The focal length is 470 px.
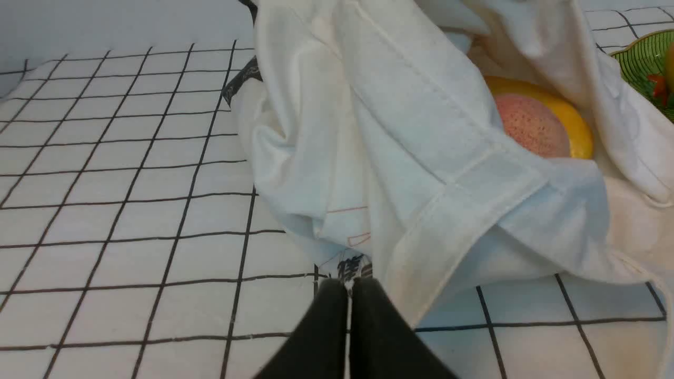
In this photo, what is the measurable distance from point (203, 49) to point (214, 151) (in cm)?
20.5

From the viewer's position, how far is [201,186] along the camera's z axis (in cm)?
38.0

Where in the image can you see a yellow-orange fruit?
(576, 129)

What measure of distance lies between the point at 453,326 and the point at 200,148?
26.5 cm

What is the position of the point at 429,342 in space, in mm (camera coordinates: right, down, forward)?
(50, 81, 263)

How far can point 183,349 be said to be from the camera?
27.4cm

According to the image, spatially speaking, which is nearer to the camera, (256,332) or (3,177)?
(256,332)

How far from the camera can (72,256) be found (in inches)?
13.10

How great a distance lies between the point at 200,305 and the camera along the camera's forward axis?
296mm

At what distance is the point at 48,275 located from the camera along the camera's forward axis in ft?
1.055

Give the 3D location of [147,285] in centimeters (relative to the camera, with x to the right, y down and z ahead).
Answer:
(-12.4, 5.8, 31.0)

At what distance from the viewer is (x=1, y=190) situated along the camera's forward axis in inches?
15.36

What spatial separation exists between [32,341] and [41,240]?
8.9 centimetres

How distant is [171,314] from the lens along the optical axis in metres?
0.292

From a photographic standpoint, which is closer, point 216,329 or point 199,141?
point 216,329

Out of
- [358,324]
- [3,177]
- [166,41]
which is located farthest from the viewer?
[166,41]

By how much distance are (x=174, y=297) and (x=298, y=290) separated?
3.08 inches

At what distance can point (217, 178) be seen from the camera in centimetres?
38.7
